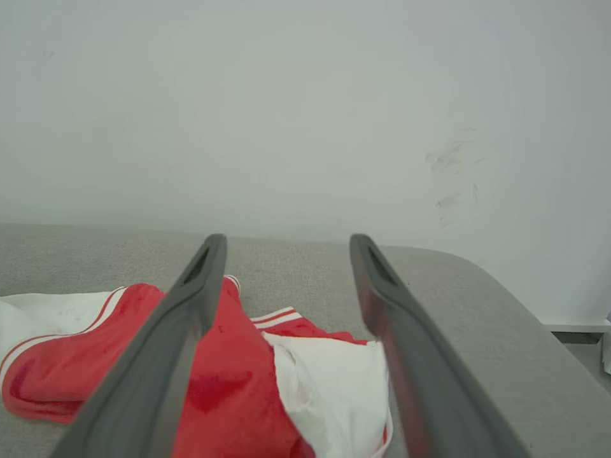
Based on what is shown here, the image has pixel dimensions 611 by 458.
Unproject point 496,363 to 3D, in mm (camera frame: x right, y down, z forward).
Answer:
(179, 127, 298)

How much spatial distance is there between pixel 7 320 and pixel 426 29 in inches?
26.18

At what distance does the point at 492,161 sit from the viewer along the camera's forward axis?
2.021 ft

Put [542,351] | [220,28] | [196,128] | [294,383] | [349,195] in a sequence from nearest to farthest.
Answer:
[294,383]
[542,351]
[220,28]
[196,128]
[349,195]

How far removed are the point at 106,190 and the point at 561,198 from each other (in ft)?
3.069

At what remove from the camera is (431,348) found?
0.069 meters

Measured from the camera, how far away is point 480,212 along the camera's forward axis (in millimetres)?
662

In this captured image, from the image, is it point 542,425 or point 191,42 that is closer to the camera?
point 542,425

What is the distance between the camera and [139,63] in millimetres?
506

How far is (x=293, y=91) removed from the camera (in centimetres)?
54.1

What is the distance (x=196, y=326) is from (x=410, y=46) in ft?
1.940

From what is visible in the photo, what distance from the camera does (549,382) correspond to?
0.949ft

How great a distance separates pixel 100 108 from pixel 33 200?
263 mm

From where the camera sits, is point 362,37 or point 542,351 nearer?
point 542,351

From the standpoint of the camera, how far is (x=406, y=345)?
0.071 meters

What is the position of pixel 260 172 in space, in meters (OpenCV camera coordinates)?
(-0.088, -0.111, 0.599)

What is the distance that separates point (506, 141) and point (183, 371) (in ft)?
2.292

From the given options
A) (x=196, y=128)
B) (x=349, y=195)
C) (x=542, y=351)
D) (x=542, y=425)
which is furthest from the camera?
(x=349, y=195)

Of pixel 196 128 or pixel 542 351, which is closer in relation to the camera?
pixel 542 351

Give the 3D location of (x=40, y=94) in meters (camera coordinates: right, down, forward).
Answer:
(-0.483, -0.246, 0.513)

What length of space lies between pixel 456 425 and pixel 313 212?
590 millimetres

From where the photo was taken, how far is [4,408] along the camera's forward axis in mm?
192

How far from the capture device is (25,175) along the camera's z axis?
22.61 inches
